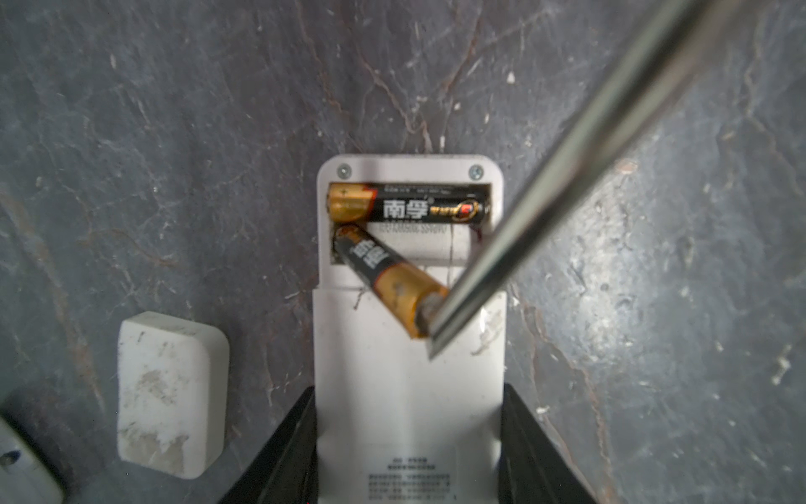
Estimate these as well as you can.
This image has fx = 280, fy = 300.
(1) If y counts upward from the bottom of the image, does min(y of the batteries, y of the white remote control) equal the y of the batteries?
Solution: No.
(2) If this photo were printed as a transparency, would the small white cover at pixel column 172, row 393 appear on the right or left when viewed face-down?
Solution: Right.
